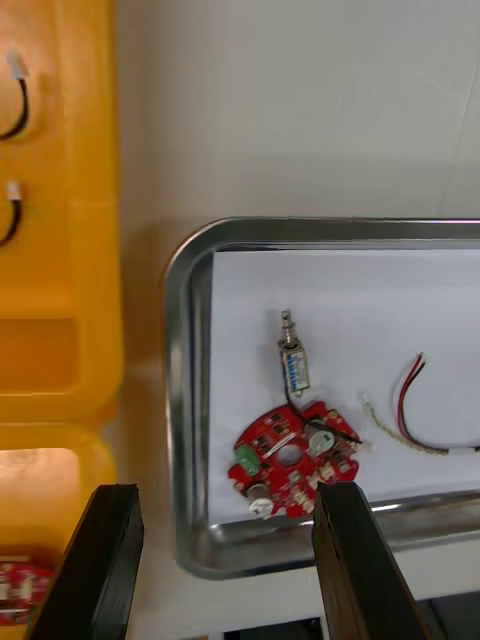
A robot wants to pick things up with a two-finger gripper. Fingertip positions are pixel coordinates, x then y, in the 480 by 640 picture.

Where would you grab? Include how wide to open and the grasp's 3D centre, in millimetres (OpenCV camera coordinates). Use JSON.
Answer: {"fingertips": [[261, 354], [316, 340]], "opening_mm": 36, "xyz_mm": [37, 23, 247]}

